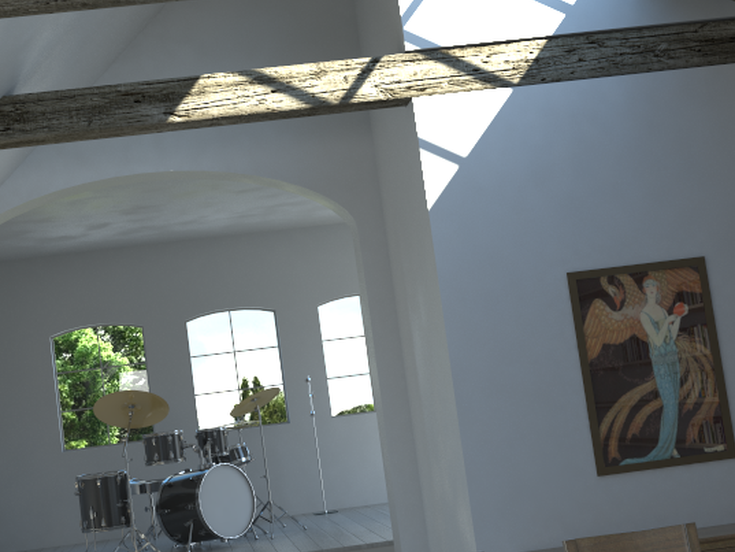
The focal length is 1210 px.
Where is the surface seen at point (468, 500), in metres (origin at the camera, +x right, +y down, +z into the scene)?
(0.51, 1.13, 6.17)

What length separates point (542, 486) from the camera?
6.22m

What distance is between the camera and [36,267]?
40.3 ft

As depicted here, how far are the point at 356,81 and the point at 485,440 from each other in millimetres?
1961

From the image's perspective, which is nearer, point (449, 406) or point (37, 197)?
point (449, 406)

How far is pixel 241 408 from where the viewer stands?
10721 mm

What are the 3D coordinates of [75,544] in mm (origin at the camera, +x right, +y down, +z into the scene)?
(-2915, 2688, 11928)

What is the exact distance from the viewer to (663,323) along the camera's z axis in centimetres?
642

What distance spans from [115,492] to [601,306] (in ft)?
16.6

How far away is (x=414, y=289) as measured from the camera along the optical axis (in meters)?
6.91

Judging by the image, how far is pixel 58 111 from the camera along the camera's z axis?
611 centimetres

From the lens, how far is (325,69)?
20.8 ft

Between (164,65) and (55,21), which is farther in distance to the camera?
(164,65)

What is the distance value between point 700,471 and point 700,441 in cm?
15

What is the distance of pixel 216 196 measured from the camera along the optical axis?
10312 mm

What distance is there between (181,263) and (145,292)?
1.56ft

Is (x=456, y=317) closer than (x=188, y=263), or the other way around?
(x=456, y=317)

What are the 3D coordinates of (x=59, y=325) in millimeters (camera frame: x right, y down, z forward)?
(-3157, 505, 12237)

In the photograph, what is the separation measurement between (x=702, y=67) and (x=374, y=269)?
222cm

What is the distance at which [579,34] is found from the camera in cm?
660

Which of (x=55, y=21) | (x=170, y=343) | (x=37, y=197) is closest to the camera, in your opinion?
(x=55, y=21)

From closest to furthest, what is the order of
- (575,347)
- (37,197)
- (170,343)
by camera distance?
(575,347) → (37,197) → (170,343)

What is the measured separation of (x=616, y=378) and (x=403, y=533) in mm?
1787
